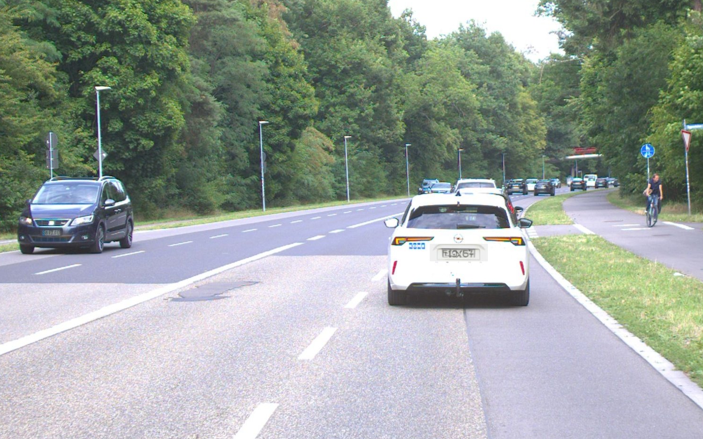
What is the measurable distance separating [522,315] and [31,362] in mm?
6825

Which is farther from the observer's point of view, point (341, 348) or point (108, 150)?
point (108, 150)

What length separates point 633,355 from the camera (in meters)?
14.6

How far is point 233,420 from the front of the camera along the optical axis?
10.4m

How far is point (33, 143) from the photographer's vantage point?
57983 mm

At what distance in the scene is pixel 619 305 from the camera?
20.2m

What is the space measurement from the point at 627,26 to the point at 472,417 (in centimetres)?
6261

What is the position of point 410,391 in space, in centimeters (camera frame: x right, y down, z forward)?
(43, 126, 1187)

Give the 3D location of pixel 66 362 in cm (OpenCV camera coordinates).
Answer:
(-245, 122, 1397)

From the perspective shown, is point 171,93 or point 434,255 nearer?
point 434,255

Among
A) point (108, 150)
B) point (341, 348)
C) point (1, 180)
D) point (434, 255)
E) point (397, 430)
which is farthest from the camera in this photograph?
point (108, 150)

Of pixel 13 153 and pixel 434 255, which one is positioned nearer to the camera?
pixel 434 255

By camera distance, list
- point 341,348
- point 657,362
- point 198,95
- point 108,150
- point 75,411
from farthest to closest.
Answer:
point 198,95 > point 108,150 > point 341,348 > point 657,362 > point 75,411

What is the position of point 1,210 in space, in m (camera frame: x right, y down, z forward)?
(-12.24, -0.32, 56.90)

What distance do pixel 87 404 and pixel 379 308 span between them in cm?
922

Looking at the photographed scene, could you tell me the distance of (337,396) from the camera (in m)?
11.6

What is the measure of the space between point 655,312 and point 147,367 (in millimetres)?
7588

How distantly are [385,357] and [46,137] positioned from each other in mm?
45364

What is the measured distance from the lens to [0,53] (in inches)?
2227

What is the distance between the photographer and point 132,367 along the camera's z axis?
13443mm

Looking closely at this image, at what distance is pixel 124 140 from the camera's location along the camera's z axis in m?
70.5

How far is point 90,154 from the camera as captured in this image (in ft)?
205

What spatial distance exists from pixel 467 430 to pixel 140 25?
194 ft
